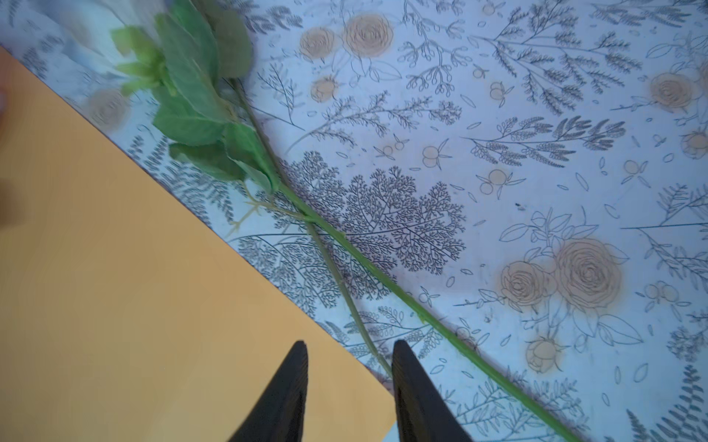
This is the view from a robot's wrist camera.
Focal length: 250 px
If crop_x is updated from the thinner stem located at (344,291)'s center x to the thicker stem located at (452,339)'s center x, does the crop move toward the left or right? right
To make more packing room between the gripper and the thicker stem located at (452,339), which direction should the thicker stem located at (452,339) be pushed, as seen from the camera, right or left? right
